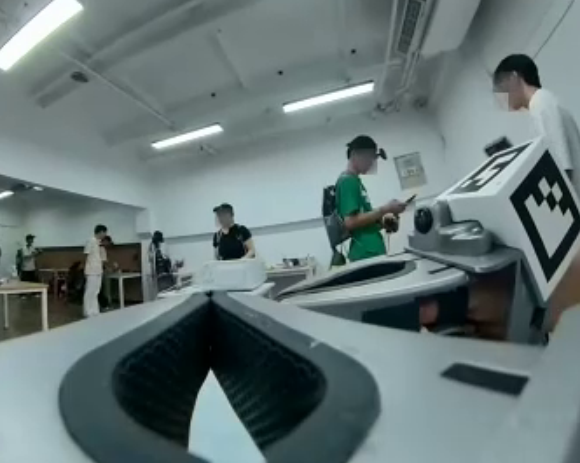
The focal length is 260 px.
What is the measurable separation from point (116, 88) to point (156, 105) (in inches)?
52.58

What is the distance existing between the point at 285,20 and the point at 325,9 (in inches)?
19.13

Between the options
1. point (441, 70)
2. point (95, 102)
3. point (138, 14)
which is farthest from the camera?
point (441, 70)

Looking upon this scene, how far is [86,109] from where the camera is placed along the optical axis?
2.912 metres

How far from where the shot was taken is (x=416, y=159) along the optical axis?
15.624 feet

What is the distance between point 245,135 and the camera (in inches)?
174.56

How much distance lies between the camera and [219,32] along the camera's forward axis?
234.1cm

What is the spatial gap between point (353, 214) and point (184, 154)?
4100mm

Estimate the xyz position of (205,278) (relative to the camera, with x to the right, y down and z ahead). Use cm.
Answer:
(-68.2, 41.4, 216.5)

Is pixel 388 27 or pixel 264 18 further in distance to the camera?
pixel 388 27

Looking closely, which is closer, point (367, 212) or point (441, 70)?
point (367, 212)

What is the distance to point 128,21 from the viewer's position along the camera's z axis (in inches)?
73.54

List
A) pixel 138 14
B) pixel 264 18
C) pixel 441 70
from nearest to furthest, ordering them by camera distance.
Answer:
pixel 138 14 < pixel 264 18 < pixel 441 70

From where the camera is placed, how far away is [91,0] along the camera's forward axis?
4.707 feet

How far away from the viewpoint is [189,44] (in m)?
2.448

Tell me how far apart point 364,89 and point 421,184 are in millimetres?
2286

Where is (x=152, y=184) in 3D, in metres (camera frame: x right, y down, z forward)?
(-2.783, -0.905, 4.873)

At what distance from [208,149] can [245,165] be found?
748 mm

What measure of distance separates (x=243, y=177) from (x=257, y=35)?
2587 mm

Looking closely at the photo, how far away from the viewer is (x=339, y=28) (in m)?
2.760

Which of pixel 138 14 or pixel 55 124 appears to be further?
pixel 55 124

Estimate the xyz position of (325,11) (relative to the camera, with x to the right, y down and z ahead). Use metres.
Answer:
(0.586, -2.425, 2.456)

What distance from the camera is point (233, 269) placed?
6.983 ft
